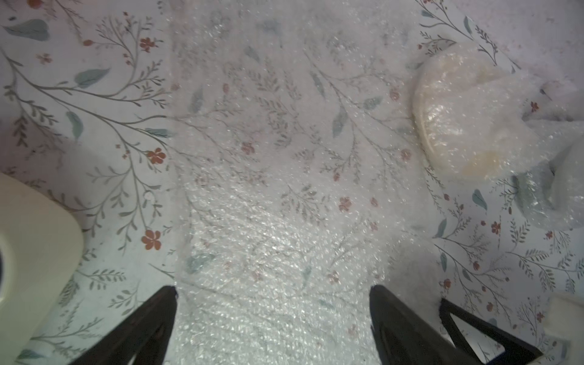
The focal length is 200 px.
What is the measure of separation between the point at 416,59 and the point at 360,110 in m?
0.109

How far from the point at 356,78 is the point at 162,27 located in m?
0.218

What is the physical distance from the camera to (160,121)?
202mm

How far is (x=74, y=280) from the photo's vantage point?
181 mm

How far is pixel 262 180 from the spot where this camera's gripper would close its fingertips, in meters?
0.133

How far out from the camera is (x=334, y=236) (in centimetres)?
22.9

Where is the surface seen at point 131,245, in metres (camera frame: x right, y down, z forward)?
(-0.140, 0.057, 0.192)

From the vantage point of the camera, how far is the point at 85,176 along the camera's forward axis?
188mm

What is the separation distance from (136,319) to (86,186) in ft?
0.586

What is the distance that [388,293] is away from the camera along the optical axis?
85mm

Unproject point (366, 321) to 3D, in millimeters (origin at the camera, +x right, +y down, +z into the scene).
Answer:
(97, 149, 229)

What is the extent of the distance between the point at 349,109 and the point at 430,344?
224 mm

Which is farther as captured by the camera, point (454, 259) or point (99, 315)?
point (454, 259)

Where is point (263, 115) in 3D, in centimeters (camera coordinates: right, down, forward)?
(-1.9, -6.6, 22.2)

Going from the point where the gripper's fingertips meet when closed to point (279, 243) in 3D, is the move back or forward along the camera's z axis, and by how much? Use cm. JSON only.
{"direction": "forward", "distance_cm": 12.2}

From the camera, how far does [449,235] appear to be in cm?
25.8

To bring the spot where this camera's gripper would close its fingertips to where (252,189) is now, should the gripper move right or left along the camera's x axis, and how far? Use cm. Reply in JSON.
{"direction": "left", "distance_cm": 3.0}

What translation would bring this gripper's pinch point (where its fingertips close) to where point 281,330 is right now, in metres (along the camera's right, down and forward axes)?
(0.001, 0.095, 0.116)

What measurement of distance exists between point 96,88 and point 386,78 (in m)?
0.316

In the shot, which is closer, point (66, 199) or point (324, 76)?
point (66, 199)

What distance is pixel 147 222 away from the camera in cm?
19.6

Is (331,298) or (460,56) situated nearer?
(331,298)

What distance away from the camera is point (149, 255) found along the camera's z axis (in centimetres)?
19.4

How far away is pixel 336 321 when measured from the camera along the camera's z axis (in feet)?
0.732

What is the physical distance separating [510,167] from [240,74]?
1.204ft
